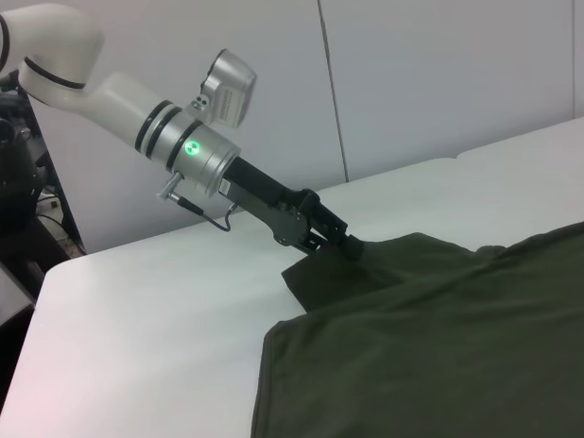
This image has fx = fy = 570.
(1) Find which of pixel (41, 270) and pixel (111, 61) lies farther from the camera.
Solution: pixel (41, 270)
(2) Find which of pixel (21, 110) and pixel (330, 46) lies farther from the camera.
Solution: pixel (21, 110)
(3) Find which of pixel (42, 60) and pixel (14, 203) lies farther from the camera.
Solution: pixel (14, 203)
